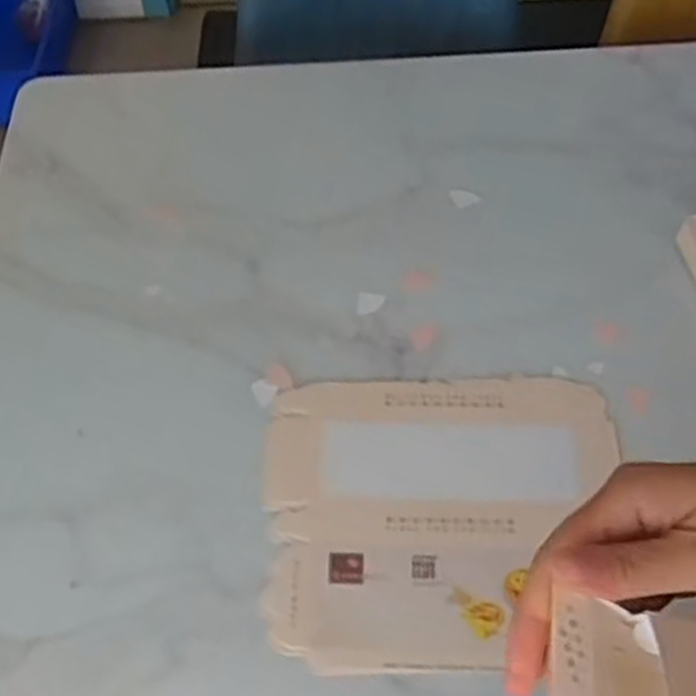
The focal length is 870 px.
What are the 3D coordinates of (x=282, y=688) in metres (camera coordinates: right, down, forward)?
(-0.048, 0.247, 0.642)

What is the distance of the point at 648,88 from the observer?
3.212 feet

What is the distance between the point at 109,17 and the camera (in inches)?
89.28

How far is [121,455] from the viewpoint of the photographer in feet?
2.47

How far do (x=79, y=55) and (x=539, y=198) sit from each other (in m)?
1.68

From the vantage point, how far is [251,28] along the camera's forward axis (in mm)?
1242

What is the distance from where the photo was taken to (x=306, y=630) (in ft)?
2.19

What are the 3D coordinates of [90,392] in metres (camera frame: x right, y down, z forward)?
(-0.232, 0.040, 0.782)

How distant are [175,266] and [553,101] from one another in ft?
1.47

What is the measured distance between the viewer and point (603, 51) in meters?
1.00

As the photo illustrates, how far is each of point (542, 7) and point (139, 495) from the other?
2.03 m

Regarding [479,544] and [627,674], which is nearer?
[627,674]

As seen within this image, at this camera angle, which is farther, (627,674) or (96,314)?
(96,314)

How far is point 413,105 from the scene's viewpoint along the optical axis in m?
0.93

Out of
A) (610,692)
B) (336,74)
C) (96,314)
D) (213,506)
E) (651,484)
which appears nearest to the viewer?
(610,692)

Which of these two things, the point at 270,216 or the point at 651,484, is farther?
the point at 270,216

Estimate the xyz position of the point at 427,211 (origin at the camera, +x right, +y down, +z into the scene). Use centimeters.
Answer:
(8.1, -14.0, 89.2)

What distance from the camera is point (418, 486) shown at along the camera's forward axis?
2.395ft

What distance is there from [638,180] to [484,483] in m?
0.38

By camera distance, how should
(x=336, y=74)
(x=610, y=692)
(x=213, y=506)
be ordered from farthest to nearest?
(x=336, y=74)
(x=213, y=506)
(x=610, y=692)

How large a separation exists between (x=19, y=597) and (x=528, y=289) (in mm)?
515

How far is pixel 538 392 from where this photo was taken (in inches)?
30.57

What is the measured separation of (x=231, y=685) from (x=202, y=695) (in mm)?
22
